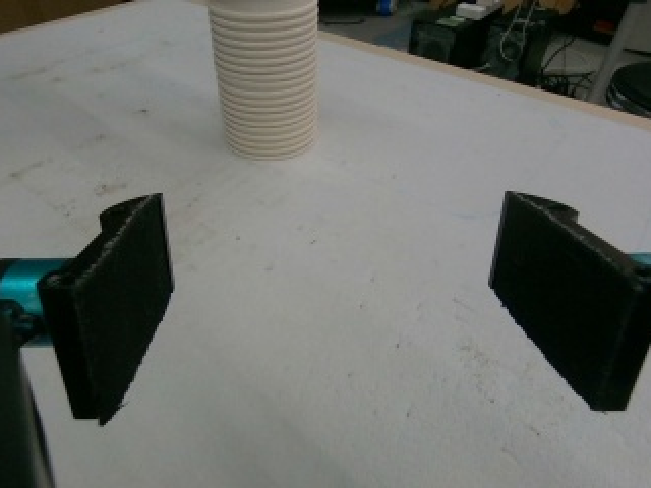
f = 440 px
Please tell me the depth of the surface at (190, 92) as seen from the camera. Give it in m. Approx. 0.404 m.
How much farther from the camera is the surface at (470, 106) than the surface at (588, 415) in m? Approx. 0.206 m.
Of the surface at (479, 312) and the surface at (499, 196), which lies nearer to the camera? The surface at (479, 312).
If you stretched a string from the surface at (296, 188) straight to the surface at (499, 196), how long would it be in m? Approx. 0.133 m.
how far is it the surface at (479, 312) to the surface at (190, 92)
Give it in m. Approx. 0.323 m.
